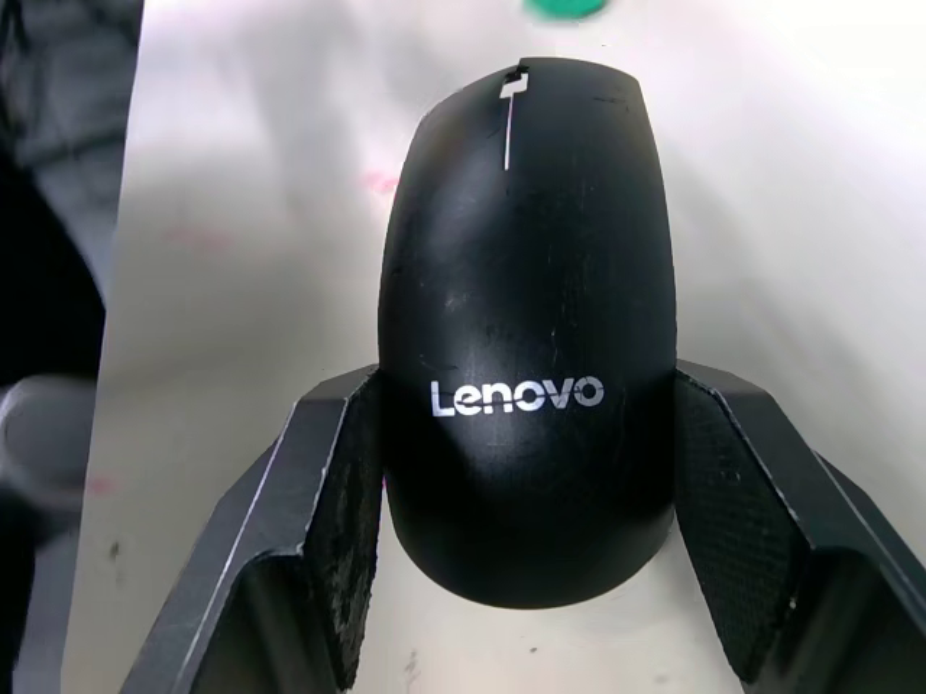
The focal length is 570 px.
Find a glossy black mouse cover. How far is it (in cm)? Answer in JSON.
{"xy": [528, 288], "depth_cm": 8.4}
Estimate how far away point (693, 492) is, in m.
0.079
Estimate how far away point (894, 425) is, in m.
0.146
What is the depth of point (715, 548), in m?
0.072
